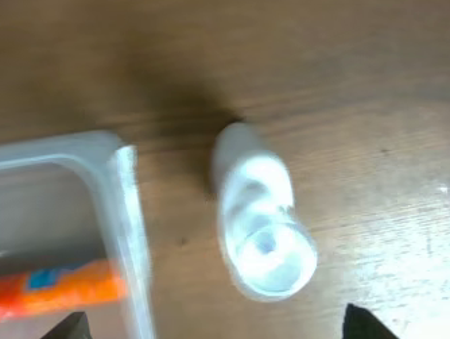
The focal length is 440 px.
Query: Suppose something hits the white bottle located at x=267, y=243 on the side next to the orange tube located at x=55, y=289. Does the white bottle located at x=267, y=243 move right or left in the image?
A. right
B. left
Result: A. right
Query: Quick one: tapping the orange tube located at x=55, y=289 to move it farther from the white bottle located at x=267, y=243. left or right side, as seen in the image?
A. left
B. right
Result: B. right
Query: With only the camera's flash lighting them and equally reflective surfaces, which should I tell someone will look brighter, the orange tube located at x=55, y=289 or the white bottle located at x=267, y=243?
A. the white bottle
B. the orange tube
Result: A. the white bottle
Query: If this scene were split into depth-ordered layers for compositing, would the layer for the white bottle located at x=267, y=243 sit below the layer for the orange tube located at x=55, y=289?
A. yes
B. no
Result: B. no
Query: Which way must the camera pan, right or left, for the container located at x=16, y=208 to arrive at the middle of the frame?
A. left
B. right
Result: A. left
